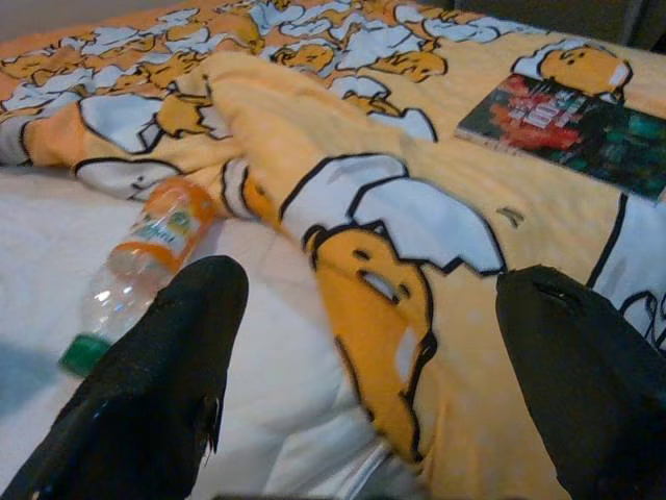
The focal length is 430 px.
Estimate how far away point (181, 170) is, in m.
0.435
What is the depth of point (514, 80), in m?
0.503
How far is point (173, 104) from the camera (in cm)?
51.4
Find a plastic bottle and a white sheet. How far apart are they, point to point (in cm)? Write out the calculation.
Plastic bottle: at (141, 266), depth ≈ 32.2 cm
White sheet: at (62, 251), depth ≈ 41.3 cm
Difference across the image ≈ 11.7 cm
Depth difference = 41.3 - 32.2 = 9.1 cm
Distance = √(difference across the image² + depth difference²) = √(11.7² + 9.1²) = 14.8 cm
